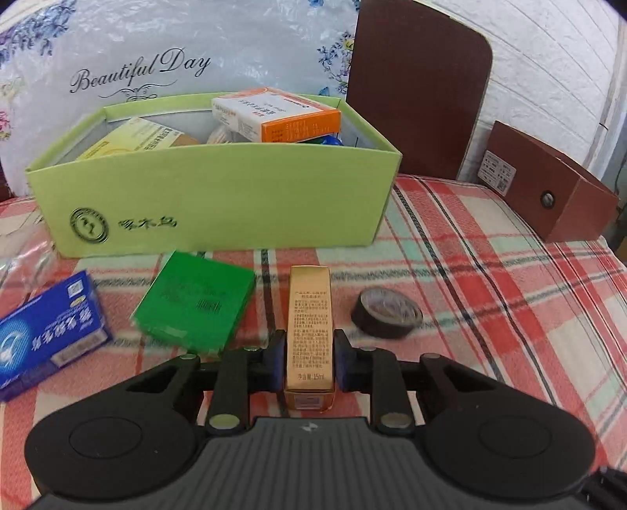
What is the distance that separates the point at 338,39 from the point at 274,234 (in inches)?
9.16

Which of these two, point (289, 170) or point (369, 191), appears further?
point (369, 191)

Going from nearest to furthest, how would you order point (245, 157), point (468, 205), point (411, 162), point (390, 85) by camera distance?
point (245, 157)
point (390, 85)
point (468, 205)
point (411, 162)

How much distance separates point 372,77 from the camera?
0.931 feet

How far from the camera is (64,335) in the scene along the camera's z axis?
0.414ft

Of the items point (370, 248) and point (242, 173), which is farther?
point (370, 248)

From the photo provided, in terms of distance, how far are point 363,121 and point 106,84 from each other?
0.282 metres

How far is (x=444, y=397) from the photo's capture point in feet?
0.217

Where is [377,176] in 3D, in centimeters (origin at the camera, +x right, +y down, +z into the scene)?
(4.8, -6.2, 19.2)

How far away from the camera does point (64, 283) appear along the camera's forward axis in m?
0.149

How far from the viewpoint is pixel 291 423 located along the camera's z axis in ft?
0.199

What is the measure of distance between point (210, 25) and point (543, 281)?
1.487ft

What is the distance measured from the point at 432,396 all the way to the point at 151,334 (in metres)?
0.148

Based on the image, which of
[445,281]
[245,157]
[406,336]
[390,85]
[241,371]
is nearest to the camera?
[241,371]

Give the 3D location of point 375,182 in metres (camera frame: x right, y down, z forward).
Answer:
(0.047, -0.059, 0.196)

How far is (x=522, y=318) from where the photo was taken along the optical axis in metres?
0.212

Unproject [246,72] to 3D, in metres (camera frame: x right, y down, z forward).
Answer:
(-0.066, -0.205, 0.254)

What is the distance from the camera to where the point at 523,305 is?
223 mm

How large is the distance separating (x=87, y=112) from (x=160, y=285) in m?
0.259

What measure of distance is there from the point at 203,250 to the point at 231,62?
203 millimetres

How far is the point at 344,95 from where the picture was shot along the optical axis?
295mm

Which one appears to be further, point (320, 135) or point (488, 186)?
point (488, 186)

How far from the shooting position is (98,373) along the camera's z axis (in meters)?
0.133
